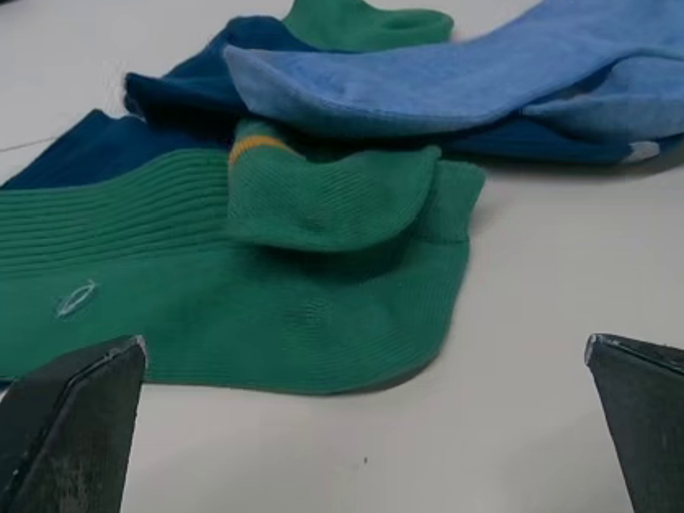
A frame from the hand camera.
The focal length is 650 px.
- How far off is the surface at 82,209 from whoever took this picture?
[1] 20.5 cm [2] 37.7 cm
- [1]
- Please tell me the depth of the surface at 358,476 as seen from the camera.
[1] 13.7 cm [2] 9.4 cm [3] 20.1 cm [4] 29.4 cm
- [1]
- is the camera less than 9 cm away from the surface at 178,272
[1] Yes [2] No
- [2]
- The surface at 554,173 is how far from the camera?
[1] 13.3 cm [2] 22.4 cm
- [2]
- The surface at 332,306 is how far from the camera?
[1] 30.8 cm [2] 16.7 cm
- [2]
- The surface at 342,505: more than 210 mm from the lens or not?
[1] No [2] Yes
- [1]
